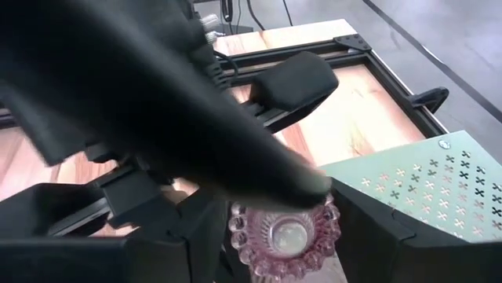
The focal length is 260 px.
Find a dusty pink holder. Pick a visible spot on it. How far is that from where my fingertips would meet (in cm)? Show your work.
Where the fingertips would meet: at (276, 187), depth ≈ 10.9 cm
Dusty pink holder: at (283, 242), depth ≈ 8.8 cm
Forward = object depth - fingertip depth = 8.8 - 10.9 = -2.1 cm
Right of the fingertips ≈ 0.0 cm
Down from the fingertips ≈ 1.6 cm
Distance = √(forward² + right² + down²) = √((-2.1)² + 0.0² + 1.6²) = 2.6 cm
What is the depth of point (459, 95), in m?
1.733
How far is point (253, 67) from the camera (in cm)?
51.5
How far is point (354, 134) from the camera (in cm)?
42.8
